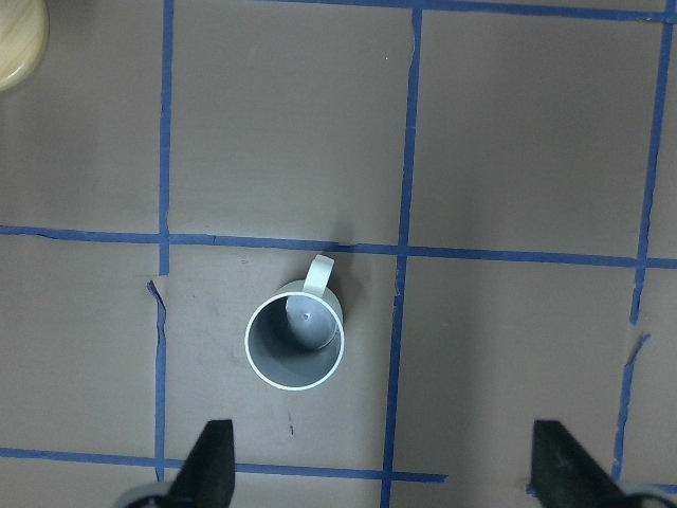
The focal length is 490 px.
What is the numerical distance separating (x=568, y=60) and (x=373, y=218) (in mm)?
241

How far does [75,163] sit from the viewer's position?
486mm

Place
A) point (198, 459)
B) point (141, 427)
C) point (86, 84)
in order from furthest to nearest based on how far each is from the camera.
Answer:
1. point (141, 427)
2. point (86, 84)
3. point (198, 459)

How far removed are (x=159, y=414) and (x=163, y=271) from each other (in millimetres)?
151

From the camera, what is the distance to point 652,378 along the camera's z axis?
0.50 meters

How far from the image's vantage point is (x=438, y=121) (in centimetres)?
48.1

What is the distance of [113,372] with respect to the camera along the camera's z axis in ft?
1.67

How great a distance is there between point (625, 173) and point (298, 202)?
325 mm

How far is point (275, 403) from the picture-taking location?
0.51 metres

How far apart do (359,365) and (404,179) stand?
0.20 m

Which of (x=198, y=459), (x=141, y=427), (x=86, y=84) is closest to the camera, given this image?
(x=198, y=459)

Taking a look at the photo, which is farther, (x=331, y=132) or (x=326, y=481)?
(x=326, y=481)

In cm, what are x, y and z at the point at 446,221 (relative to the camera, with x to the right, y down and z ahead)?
(10.6, -3.4, 49.0)

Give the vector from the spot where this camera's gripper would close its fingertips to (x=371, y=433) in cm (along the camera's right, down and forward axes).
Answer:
(1.9, 12.8, 35.3)

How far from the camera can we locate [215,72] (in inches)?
18.78

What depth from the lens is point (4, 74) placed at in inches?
17.92

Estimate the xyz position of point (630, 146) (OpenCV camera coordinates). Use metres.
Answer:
(0.285, -0.108, 0.481)

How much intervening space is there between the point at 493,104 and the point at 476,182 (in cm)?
7.7

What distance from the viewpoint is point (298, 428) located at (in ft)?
1.68

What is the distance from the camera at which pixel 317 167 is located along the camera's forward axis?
0.49 m

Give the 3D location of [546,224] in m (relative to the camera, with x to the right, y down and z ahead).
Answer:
(0.205, -0.031, 0.490)

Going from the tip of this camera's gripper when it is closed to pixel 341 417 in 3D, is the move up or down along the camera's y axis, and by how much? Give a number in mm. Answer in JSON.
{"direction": "down", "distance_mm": 111}

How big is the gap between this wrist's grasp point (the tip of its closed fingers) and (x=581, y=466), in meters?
0.06

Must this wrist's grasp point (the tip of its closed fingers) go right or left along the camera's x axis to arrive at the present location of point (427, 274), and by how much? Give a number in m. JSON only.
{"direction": "right", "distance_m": 0.075}

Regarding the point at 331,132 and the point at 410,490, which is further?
the point at 410,490

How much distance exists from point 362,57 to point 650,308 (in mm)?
383

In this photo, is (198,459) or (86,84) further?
(86,84)
